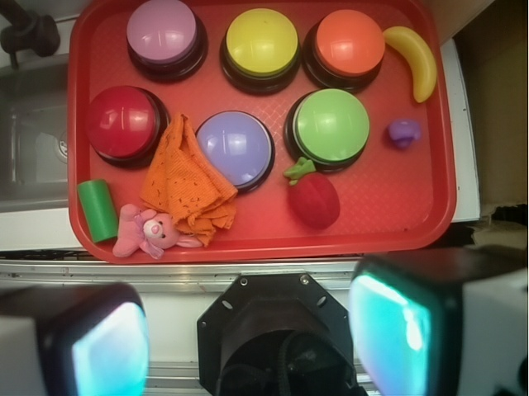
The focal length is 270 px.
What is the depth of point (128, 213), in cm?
26.3
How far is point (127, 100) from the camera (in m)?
0.258
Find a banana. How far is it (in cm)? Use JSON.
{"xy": [417, 57], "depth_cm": 27.3}
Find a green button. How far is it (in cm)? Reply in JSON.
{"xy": [331, 126], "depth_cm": 25.7}
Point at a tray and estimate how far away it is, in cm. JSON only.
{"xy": [430, 177], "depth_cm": 29.3}
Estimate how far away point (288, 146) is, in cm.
28.2
